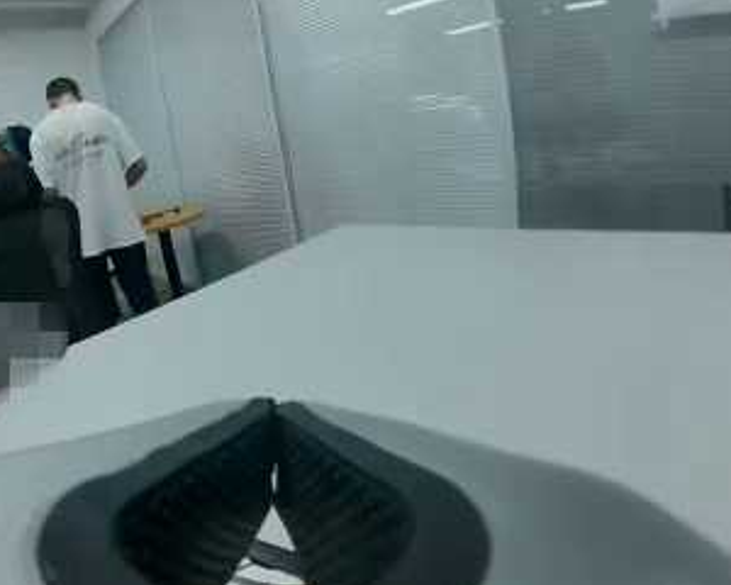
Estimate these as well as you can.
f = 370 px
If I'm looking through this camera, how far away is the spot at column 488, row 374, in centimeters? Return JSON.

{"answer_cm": 45}

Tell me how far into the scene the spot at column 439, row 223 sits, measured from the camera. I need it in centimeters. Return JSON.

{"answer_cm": 161}

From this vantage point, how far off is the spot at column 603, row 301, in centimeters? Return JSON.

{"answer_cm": 56}

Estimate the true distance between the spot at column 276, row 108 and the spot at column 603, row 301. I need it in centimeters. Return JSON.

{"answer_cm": 177}

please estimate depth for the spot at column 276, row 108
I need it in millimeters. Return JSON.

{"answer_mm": 1774}

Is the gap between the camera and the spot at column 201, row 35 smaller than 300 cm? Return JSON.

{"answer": true}

